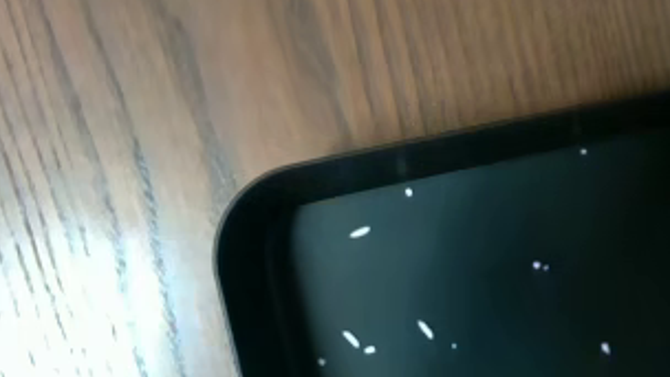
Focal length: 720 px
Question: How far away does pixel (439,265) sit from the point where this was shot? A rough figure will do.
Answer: 9 inches

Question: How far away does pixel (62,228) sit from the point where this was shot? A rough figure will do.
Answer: 10 inches

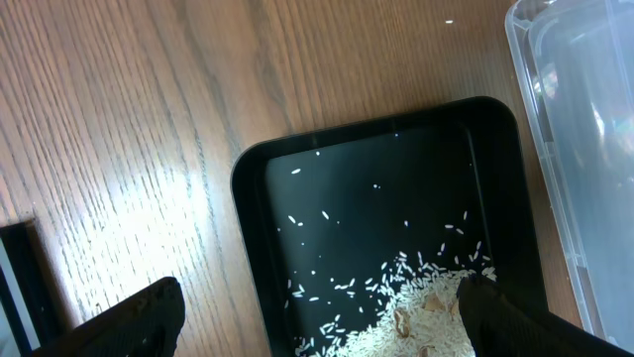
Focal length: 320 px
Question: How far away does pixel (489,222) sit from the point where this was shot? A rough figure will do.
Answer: 10 inches

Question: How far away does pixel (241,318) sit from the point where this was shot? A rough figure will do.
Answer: 10 inches

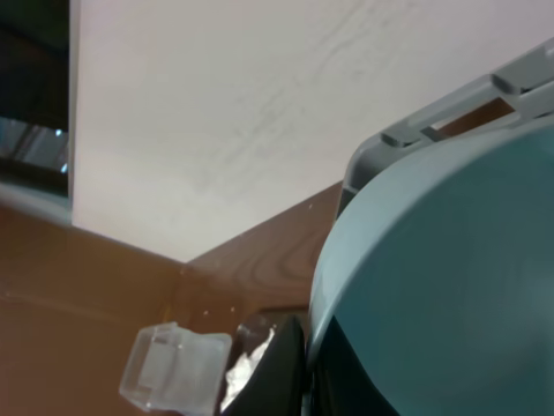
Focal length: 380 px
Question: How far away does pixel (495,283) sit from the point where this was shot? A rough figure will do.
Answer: 5 inches

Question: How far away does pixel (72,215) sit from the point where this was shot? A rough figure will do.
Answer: 41 inches

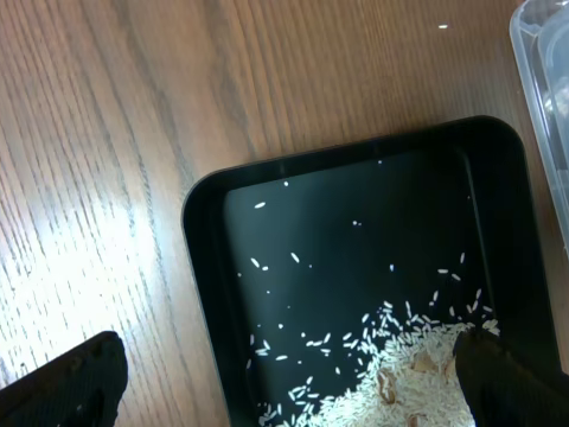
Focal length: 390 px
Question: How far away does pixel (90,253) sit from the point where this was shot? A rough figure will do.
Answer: 9 inches

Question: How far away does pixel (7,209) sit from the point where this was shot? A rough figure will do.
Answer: 9 inches

